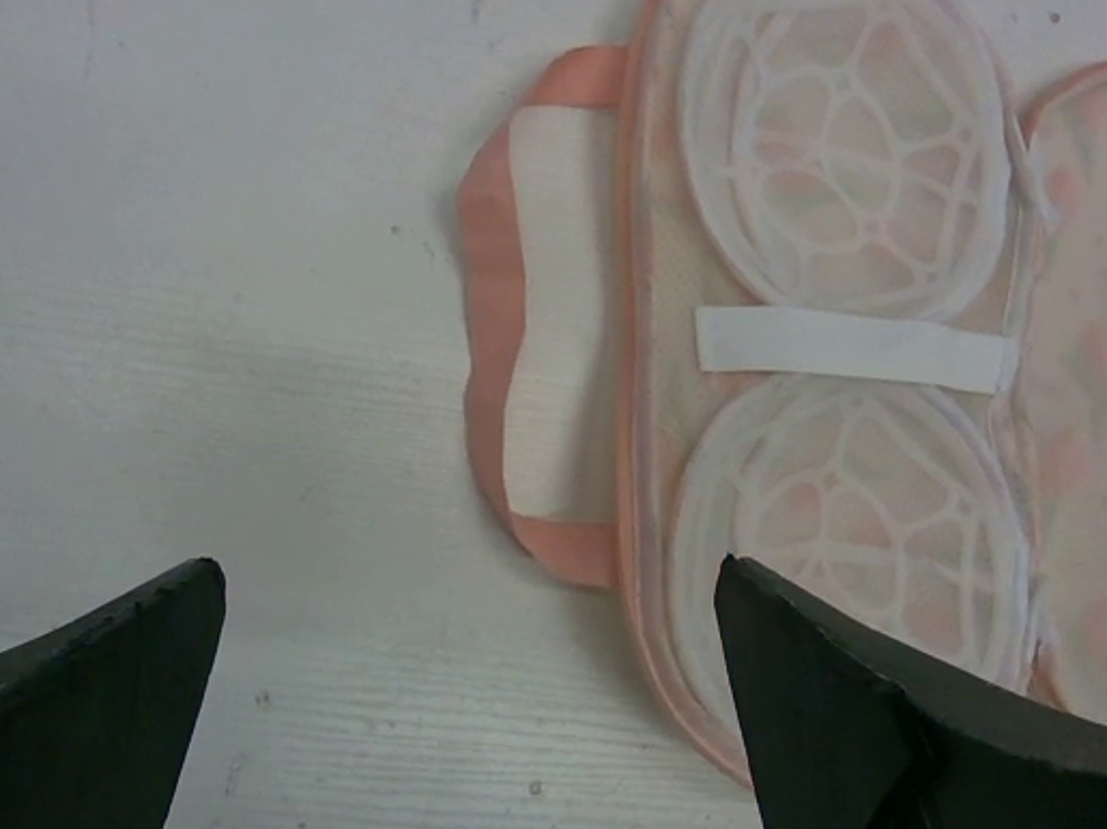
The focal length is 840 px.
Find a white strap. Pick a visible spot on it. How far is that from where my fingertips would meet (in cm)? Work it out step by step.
Where the fingertips would meet: at (481, 570), depth ~ 14.8 cm
White strap: at (856, 346), depth ~ 31.9 cm
Ahead = object depth - fingertip depth = 31.9 - 14.8 = 17.1 cm
Right of the fingertips ~ 13.4 cm
Down from the fingertips ~ -5.7 cm
Straight-line distance = sqrt(ahead**2 + right**2 + down**2) = sqrt(17.1**2 + 13.4**2 + (-5.7)**2) = 22.5 cm
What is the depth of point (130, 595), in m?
0.120
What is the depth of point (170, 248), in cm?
25.5
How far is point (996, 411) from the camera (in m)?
0.335
